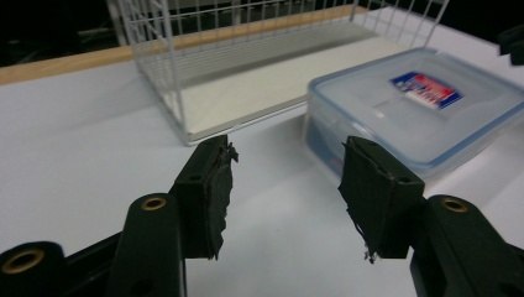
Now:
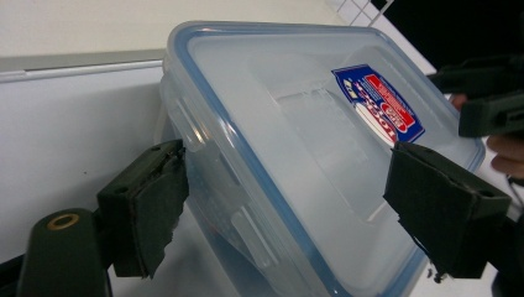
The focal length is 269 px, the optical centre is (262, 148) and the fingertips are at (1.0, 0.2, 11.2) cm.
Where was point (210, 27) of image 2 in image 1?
[322, 78]
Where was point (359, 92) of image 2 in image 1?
[408, 86]
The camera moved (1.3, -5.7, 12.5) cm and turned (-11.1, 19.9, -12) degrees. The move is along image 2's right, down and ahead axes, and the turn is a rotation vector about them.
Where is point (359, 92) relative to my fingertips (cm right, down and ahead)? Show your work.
Same point in image 1: (408, 86)
Lens distortion: small, but the shift is too small to rely on once the turn is undone
Depth ≈ 14.4 cm
Right of the camera = (x - centre x) * depth / focal length = (359 - 262) * 14.4 / 269 = 5.2 cm
Down from the camera = (y - centre y) * depth / focal length = (92 - 148) * 14.4 / 269 = -3.0 cm
Offset = (right, down, depth) - fingertips = (5.2, -3.0, 14.4) - (1.0, 0.2, 11.2) = (4.2, -3.2, 3.2) cm
Is that point where the fingertips would close? no
